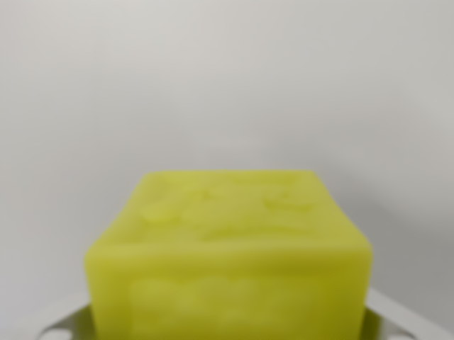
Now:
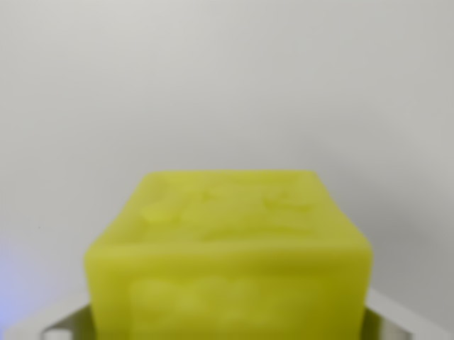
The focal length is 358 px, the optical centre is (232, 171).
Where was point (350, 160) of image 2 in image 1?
[424, 216]
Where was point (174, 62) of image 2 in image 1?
[135, 58]
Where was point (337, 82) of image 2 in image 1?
[409, 91]
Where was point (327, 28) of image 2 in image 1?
[397, 0]
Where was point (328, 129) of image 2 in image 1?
[392, 167]
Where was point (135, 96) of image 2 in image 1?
[73, 115]
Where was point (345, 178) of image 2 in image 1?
[414, 244]
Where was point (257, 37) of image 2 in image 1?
[276, 16]
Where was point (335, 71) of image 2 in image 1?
[408, 72]
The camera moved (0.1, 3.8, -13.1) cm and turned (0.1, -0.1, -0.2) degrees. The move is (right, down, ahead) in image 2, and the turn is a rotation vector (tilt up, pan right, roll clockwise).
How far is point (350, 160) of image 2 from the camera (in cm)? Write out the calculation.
Match in image 1: (424, 216)
Lens distortion: small
Without the rotation = (424, 216) rotated by (-0.1, 0.1, 0.2) degrees = (425, 217)
Disparity in x = 425 − 350 = 75 px
Pixels from centre = 425 − 232 = 193 px
Depth = (focal length × move right − pixels from centre × move ahead) ÷ disparity = (358 × 0.1 − 193 × (-13.1)) ÷ 75 = (35.8 − (-2528.3)) ÷ 75 = 2564.1 ÷ 75 = 34.2 cm
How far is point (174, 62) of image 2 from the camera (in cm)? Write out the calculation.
Match in image 1: (135, 58)
Lens distortion: small
Without the rotation = (135, 58) rotated by (-0.1, 0.1, 0.2) degrees = (136, 58)
Disparity in x = 136 − 174 = -38 px
Pixels from centre = 136 − 232 = -96 px
Depth = (focal length × move right − pixels from centre × move ahead) ÷ disparity = (358 × 0.1 − (-96) × (-13.1)) ÷ (-38) = (35.8 − 1257.6) ÷ (-38) = -1221.8 ÷ (-38) = 32.2 cm
